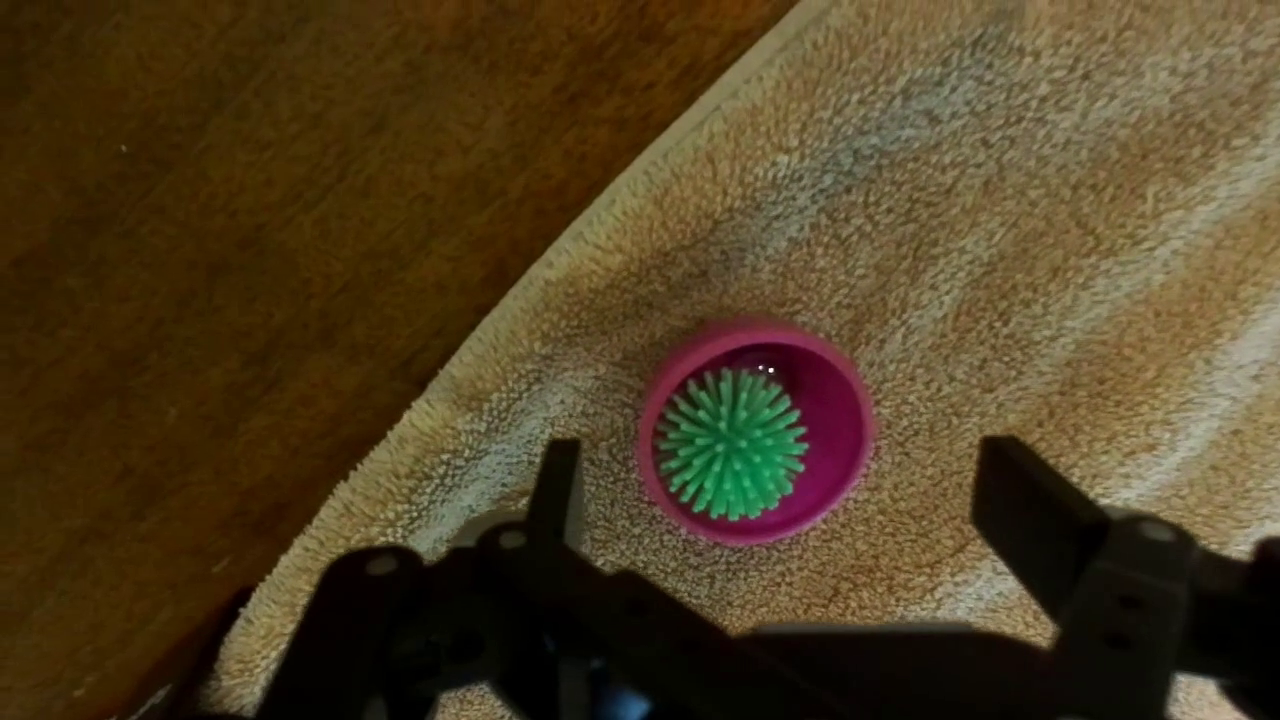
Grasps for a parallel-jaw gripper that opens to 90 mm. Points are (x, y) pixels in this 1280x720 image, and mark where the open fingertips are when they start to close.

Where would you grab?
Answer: [[604, 462], [882, 343]]

